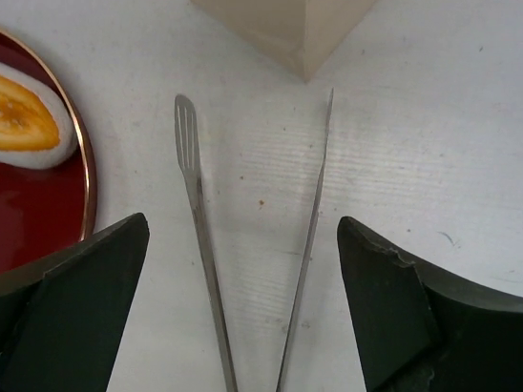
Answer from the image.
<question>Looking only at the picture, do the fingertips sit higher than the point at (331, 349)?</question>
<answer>yes</answer>
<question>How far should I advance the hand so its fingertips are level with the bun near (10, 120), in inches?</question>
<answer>roughly 4.8 in</answer>
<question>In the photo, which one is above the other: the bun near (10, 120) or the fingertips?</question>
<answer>the bun near (10, 120)</answer>
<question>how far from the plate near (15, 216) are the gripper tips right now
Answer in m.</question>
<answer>roughly 0.254 m</answer>
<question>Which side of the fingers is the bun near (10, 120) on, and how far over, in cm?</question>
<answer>17.3 cm to the left</answer>
